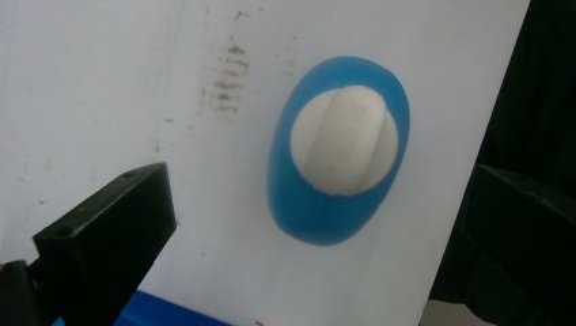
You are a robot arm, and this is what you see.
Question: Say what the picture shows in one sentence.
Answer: A rounded blue object with a ridged white top sits on a white surface between two dark gripper fingers.

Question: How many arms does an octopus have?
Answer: An octopus has eight arms.

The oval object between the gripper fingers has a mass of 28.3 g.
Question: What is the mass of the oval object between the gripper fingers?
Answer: 28.3 g

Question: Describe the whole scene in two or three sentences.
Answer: A smooth, oval blue object with a round white piece on it sits on a pale, slightly dirty surface with some brownish smudges. Black gripper fingers reach in from the left and right. A strip of bright blue shows at the bottom, and the area beyond the surface on the right is dark.

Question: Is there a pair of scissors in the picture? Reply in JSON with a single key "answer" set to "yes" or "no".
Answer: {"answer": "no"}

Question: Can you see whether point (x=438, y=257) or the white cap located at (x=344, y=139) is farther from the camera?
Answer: Point (x=438, y=257)

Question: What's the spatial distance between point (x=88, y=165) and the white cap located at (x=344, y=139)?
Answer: Approx. 31.9 cm

